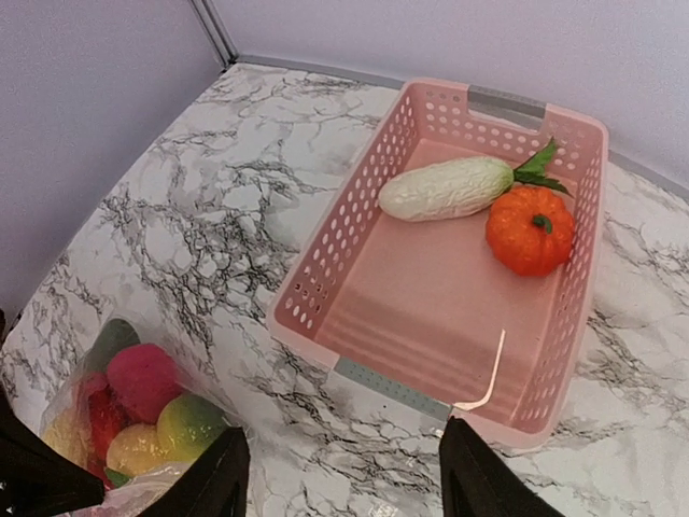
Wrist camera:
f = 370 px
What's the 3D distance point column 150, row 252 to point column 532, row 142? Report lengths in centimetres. 46.9 centimetres
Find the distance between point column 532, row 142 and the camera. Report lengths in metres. 0.336 metres
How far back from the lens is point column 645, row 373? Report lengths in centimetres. 23.8 centimetres
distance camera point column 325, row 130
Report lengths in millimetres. 465 millimetres
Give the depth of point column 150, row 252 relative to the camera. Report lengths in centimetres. 43.9 centimetres
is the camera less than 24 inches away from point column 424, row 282 yes
